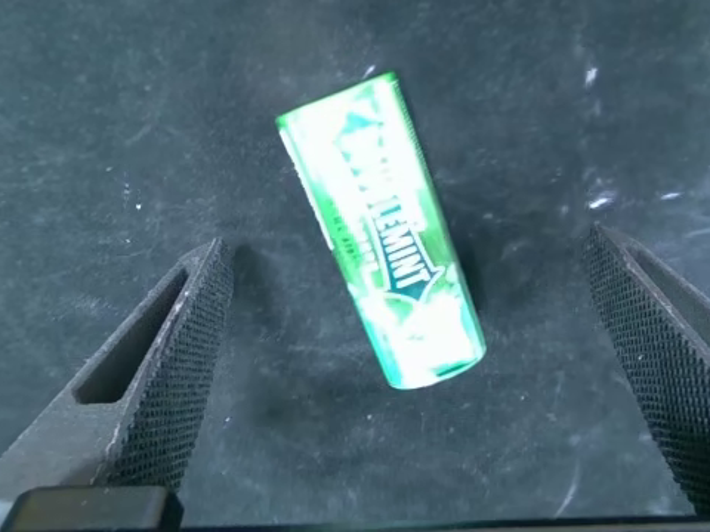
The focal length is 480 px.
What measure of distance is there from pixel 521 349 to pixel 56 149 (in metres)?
0.147

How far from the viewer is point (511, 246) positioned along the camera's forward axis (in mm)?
143

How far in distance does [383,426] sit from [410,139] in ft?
0.315

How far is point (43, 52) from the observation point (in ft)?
0.382

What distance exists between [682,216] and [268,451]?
0.499 ft

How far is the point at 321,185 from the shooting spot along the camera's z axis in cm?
11.5

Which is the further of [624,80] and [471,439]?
[471,439]

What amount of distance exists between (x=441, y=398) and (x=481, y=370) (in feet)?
0.053

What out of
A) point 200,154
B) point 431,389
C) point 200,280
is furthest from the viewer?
point 431,389

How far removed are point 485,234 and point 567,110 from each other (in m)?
0.041

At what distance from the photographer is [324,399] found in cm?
15.5

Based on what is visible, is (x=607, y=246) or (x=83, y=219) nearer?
(x=607, y=246)

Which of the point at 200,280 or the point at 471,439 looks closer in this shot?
the point at 200,280

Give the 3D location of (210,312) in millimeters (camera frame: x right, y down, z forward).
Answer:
(-33, 11, 111)

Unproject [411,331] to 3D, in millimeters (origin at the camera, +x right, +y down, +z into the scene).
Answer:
(15, 18, 128)

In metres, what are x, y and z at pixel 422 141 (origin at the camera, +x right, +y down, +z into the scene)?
(0.019, -0.034, 0.131)

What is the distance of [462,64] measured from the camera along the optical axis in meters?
0.125

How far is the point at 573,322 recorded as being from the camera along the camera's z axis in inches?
6.05

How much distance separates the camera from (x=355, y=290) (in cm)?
12.6

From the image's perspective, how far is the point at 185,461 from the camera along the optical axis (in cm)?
9.4

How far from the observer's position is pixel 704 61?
0.424ft

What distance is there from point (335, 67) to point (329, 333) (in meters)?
0.076

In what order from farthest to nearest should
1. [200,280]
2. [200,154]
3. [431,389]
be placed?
[431,389]
[200,154]
[200,280]
